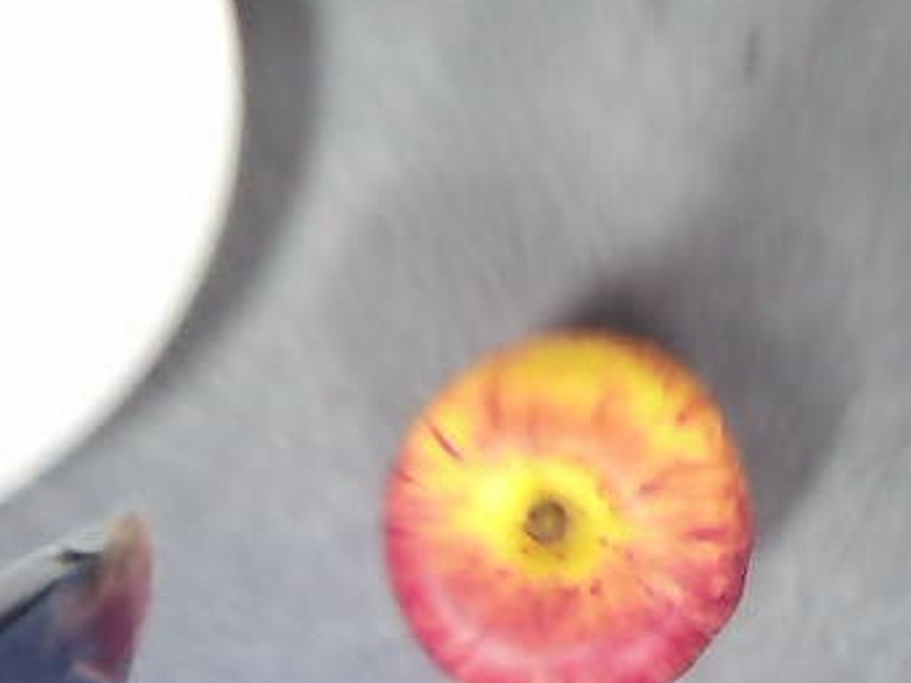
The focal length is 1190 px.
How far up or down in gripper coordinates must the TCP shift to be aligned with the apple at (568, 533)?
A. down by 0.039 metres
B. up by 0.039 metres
A
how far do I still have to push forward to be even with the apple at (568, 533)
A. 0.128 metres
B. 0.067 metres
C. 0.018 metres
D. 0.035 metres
B
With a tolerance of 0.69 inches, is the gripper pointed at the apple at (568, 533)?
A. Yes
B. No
B
